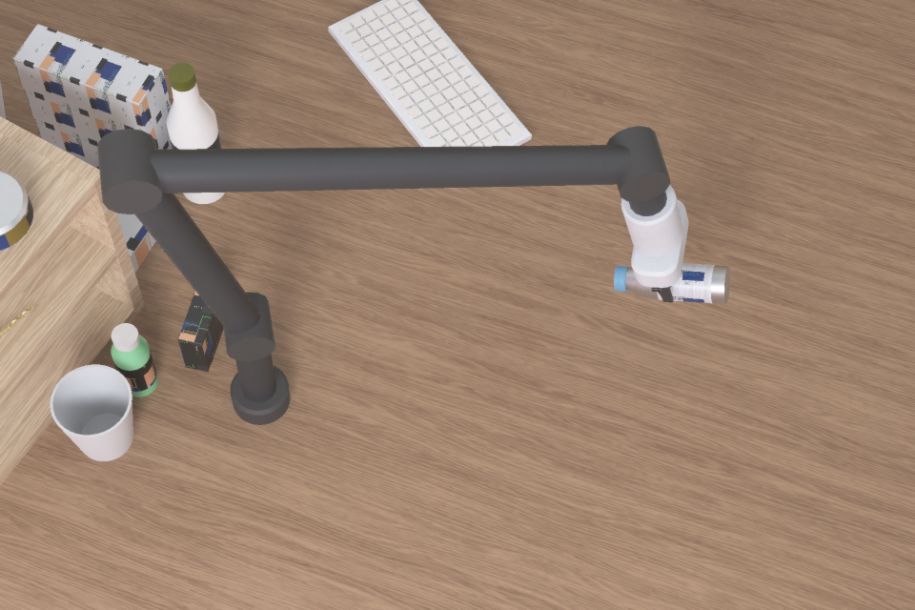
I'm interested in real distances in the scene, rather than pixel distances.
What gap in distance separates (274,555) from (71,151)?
0.590m

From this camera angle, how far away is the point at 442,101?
77.25 inches

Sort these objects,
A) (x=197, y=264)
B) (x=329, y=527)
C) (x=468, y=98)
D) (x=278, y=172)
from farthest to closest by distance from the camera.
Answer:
(x=468, y=98) > (x=329, y=527) > (x=197, y=264) > (x=278, y=172)

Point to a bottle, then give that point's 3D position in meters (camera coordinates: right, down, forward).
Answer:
[133,359], at (-0.369, 0.063, 1.678)

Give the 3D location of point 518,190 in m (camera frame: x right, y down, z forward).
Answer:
(0.080, -0.150, 1.917)

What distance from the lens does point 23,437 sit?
1.703m

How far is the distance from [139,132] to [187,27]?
764 millimetres

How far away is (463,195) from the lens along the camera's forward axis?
1909 millimetres

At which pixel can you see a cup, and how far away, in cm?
(95, 411), 172.7 cm

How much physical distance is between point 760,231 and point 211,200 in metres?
0.708

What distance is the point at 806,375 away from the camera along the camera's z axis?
5.897ft

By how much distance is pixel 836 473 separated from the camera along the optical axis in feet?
5.691

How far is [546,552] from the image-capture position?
167.4 cm

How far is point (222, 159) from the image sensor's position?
132.3 centimetres

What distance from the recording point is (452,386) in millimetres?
1773

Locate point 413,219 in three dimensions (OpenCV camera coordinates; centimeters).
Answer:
(-5.7, -11.0, 188.9)

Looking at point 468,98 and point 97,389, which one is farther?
point 468,98

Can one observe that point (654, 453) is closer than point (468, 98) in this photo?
Yes

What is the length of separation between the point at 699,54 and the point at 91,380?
0.939 m
